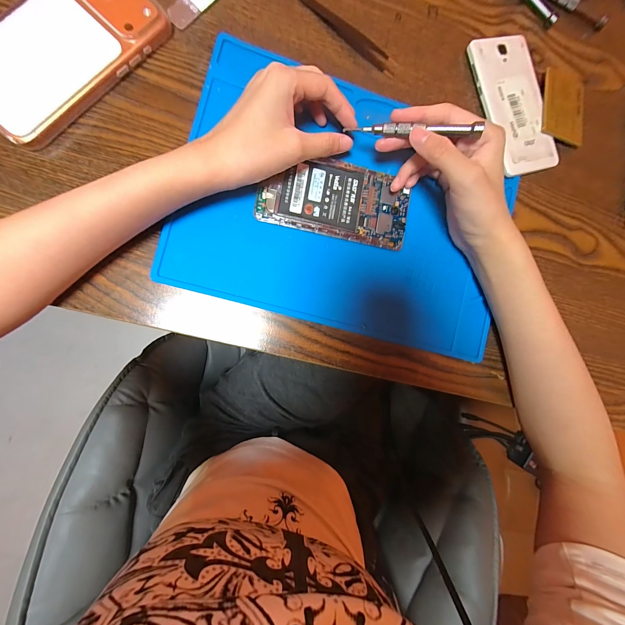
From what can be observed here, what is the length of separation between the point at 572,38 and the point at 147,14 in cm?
44.4

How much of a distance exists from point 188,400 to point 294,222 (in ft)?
1.303

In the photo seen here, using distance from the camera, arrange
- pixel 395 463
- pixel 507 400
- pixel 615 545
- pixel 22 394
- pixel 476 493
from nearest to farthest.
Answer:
pixel 615 545 → pixel 507 400 → pixel 476 493 → pixel 395 463 → pixel 22 394

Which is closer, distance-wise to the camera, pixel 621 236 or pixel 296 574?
pixel 296 574

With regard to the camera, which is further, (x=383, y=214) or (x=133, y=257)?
(x=383, y=214)

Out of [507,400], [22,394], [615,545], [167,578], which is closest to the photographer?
[167,578]

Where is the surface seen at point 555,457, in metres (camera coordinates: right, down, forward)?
(0.222, 0.133, 0.251)

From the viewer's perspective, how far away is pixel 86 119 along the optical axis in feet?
0.758

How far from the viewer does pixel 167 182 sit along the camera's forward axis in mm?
191

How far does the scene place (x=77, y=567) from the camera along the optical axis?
340 mm

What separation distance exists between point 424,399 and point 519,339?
38.9 cm

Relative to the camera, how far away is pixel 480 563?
446 millimetres

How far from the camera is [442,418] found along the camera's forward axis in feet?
1.882

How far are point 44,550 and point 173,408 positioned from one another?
0.663ft

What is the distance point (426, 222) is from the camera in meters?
0.270

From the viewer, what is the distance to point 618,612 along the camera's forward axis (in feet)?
0.556

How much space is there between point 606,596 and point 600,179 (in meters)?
0.391

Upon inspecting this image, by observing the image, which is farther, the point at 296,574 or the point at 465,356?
the point at 465,356

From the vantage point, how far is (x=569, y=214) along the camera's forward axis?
0.303m

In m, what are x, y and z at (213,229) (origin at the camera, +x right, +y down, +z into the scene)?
(-0.087, -0.073, 0.241)

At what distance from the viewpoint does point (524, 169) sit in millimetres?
285

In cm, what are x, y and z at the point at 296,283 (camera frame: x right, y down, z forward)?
(-1.5, -2.7, 25.2)

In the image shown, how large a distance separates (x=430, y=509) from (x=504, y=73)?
0.645 meters
